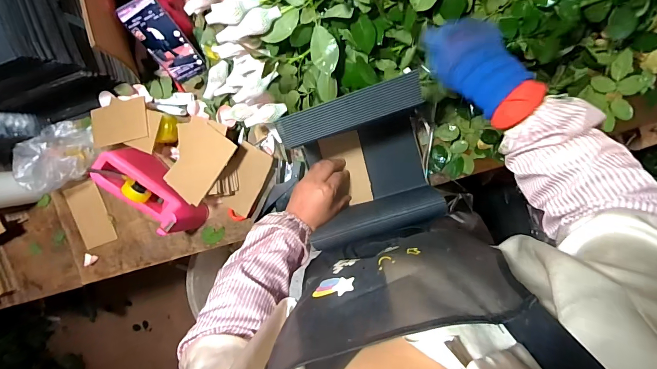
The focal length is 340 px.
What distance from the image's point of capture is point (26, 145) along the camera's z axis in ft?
2.16

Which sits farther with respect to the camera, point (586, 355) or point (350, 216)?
point (350, 216)

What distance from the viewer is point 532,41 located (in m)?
0.53

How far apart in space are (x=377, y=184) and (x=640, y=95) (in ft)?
1.63

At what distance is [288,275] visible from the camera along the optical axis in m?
0.53

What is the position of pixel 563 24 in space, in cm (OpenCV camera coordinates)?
(34.6, -23.5, 50.2)

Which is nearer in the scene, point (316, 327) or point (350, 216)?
point (316, 327)

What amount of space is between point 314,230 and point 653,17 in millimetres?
686

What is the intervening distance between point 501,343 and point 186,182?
58.3 centimetres

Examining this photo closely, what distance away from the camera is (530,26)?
1.690ft

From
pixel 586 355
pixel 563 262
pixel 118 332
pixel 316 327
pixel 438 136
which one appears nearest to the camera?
pixel 586 355

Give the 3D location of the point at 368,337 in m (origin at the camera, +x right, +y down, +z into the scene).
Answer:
(0.033, 0.126, 0.282)

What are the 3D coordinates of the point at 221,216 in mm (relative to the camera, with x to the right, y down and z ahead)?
(-227, 67, 725)

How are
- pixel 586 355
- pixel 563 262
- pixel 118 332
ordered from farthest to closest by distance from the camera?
pixel 118 332 → pixel 563 262 → pixel 586 355

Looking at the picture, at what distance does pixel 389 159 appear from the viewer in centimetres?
66.5

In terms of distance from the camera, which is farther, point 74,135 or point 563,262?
point 74,135

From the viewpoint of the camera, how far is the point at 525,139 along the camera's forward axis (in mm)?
394

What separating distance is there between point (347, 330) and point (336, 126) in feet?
0.99

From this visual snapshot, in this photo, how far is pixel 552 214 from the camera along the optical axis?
39.6 cm

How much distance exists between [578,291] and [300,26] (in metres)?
0.47

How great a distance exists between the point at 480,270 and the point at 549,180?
6.29 inches

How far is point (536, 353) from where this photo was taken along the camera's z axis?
0.23m

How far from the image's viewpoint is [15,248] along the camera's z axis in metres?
0.79
